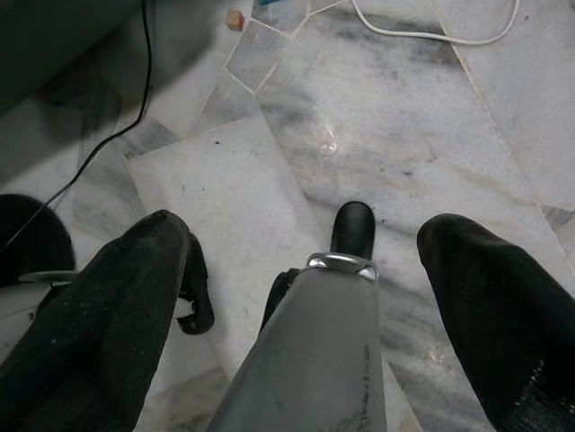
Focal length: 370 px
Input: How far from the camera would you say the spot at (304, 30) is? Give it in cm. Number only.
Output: 61
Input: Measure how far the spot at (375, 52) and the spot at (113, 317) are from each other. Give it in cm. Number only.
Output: 62
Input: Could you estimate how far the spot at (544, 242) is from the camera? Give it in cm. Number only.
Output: 56
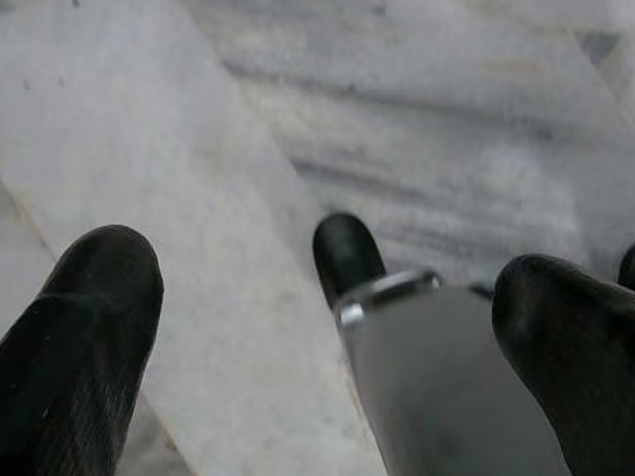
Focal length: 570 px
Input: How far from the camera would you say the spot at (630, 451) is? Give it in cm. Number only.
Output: 7
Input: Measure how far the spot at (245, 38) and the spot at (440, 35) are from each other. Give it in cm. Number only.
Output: 21
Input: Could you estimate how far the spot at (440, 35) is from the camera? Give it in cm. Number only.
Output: 61
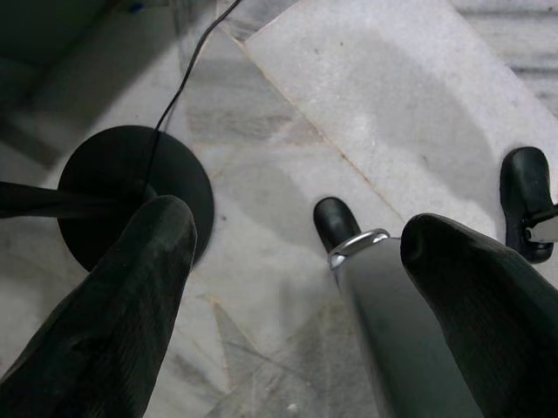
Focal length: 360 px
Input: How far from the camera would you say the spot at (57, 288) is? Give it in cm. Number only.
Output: 69
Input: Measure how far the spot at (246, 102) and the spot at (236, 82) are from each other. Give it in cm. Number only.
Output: 4
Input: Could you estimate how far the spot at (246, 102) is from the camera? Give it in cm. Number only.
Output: 60
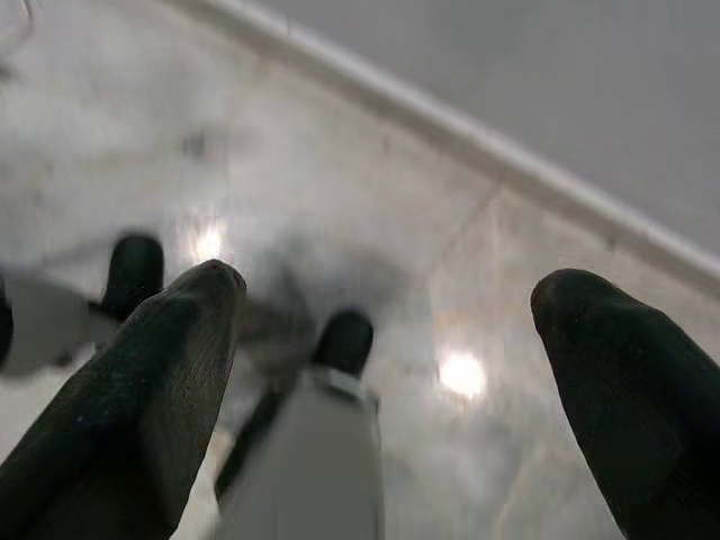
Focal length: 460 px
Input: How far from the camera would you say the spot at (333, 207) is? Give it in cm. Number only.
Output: 62
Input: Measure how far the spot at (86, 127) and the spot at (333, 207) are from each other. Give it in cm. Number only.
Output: 36
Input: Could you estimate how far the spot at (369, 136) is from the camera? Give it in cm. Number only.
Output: 62
